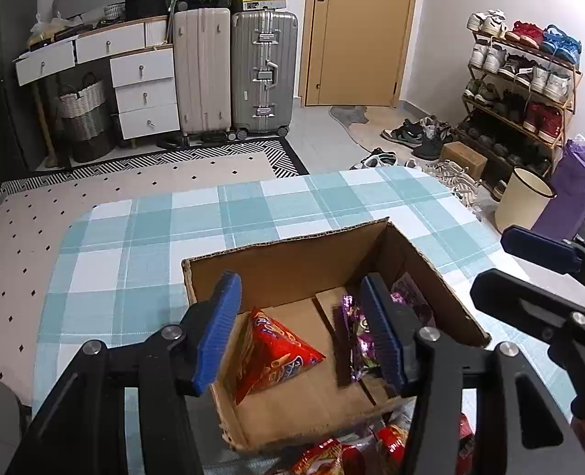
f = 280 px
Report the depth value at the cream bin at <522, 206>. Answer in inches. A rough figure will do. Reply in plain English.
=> It's about 38 inches away.
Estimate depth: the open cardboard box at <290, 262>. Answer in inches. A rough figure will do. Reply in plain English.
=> 10 inches.
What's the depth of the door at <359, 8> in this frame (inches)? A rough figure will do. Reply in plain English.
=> Roughly 62 inches.
